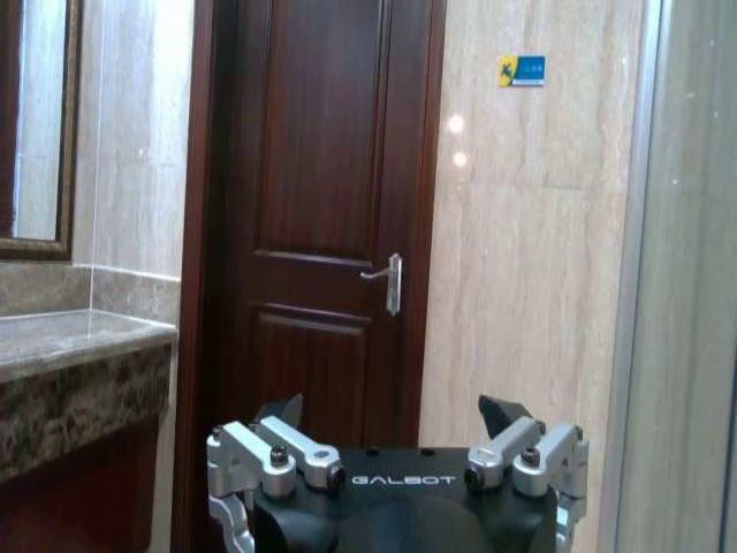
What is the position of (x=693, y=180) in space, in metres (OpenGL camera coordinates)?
(0.817, 0.194, -0.947)

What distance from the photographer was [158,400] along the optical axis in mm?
1208

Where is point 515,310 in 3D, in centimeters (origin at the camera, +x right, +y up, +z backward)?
(39.9, -6.1, -104.8)

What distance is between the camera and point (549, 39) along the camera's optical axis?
102.9 cm

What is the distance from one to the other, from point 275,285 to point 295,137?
1.271 ft

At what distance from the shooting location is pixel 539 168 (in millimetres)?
1035

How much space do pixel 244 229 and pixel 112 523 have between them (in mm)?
800

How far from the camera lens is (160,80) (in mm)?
1270

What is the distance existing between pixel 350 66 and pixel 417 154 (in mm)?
361

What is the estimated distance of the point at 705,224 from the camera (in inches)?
36.18

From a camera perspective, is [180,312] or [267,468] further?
[180,312]

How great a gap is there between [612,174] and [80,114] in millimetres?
1664

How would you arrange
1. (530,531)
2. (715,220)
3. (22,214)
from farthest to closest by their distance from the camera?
1. (22,214)
2. (715,220)
3. (530,531)

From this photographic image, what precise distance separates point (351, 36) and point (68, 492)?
1292 mm

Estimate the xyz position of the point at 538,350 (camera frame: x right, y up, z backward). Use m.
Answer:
(0.460, -0.145, -1.037)

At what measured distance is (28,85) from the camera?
1.364 m

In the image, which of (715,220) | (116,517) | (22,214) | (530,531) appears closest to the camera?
(530,531)

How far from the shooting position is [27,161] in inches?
53.69

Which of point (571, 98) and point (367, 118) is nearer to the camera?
point (571, 98)

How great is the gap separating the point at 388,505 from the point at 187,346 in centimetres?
127.3

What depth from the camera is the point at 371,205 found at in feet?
4.018

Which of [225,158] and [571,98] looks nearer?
[571,98]

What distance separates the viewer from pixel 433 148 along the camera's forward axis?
1.069 meters
